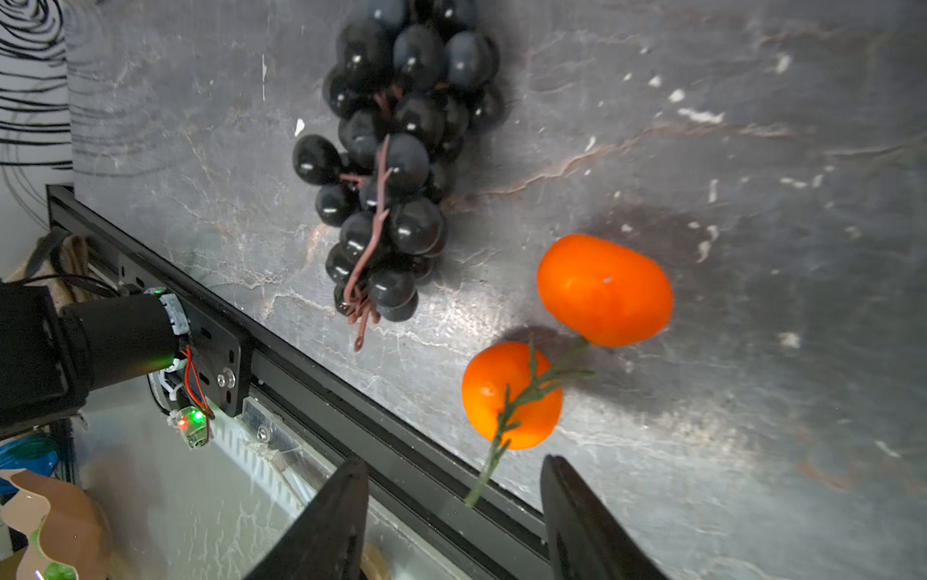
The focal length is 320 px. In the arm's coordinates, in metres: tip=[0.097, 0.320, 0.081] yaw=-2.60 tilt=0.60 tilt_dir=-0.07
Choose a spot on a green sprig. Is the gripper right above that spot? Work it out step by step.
Green sprig: at (532, 392)
Going straight down, the gripper lands at: (494, 416)
Offset right in the picture ≈ 0.013 m
Offset up in the picture ≈ 0.011 m
Picture right, in the arm's axes = (cos(yaw), sin(yaw)) = (cos(-2.60), sin(-2.60)) = (-0.857, -0.516)
Picture up, in the arm's axes = (-sin(yaw), cos(yaw)) = (0.516, -0.857)
Move = offset right * picture right + offset up * picture up = 0.013 * (-0.857, -0.516) + 0.011 * (0.516, -0.857) = (-0.005, -0.016) m
New position = tip + move = (0.097, 0.320) + (-0.005, -0.016) = (0.092, 0.304) m
Length of the move = sqrt((-0.005)^2 + (-0.016)^2) = 0.017 m
Lined up (within 0.02 m)? 0.017 < 0.02, so yes
